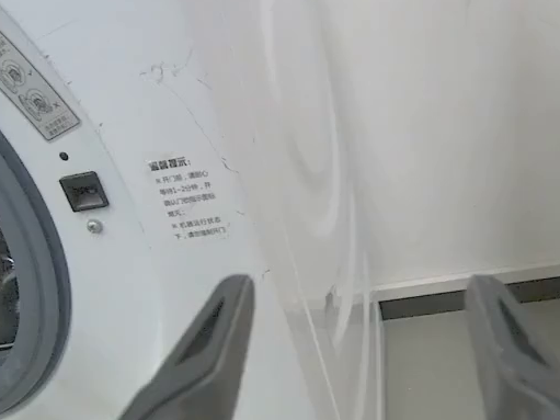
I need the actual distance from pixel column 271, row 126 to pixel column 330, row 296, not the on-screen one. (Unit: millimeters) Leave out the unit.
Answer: 171
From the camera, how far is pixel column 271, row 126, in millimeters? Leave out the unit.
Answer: 369
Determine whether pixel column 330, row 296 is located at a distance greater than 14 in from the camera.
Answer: yes
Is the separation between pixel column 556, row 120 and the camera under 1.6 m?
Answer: yes
